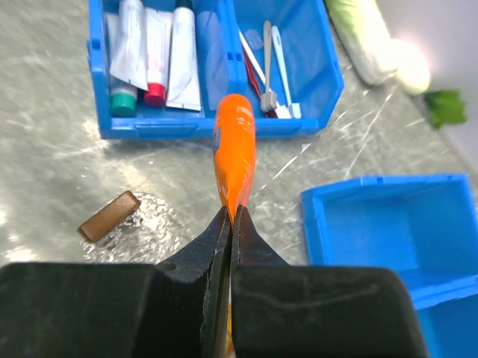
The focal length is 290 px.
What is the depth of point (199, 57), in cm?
43.3
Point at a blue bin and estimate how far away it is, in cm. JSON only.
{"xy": [178, 130], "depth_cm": 36.6}
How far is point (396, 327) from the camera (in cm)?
2.9
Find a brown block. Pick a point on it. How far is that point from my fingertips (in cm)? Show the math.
Where the fingertips would meet: at (233, 213), depth ≈ 14.9 cm
Brown block: at (110, 215), depth ≈ 28.0 cm
Ahead = object depth - fingertip depth = 28.0 - 14.9 = 13.1 cm
Right of the fingertips ≈ -12.3 cm
Down from the fingertips ≈ 1.8 cm
Total distance = √(ahead² + right² + down²) = √(13.1² + (-12.3)² + 1.8²) = 18.1 cm
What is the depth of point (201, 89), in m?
0.429
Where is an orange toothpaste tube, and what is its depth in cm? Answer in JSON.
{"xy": [234, 145], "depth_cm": 16.3}
